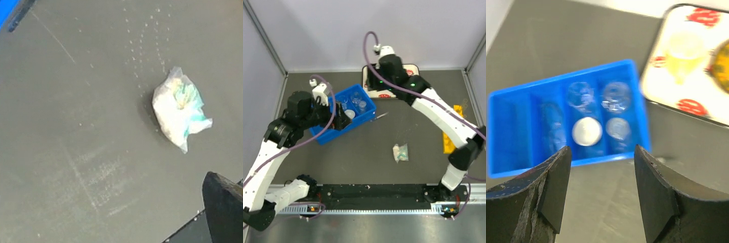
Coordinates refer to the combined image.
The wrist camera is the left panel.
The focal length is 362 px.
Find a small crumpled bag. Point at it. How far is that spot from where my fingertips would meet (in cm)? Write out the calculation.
Where the fingertips would meet: at (98, 183), depth ≈ 14.9 cm
Small crumpled bag: at (182, 108), depth ≈ 47.3 cm
Forward = object depth − fingertip depth = 47.3 − 14.9 = 32.4 cm
Right of the fingertips ≈ 11.2 cm
Down from the fingertips ≈ -5.6 cm
Total distance = √(forward² + right² + down²) = √(32.4² + 11.2² + (-5.6)²) = 34.7 cm
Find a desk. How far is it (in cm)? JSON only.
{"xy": [73, 154], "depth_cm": 44.7}
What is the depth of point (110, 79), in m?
0.477
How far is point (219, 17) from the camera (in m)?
0.563
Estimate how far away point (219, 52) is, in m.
0.555
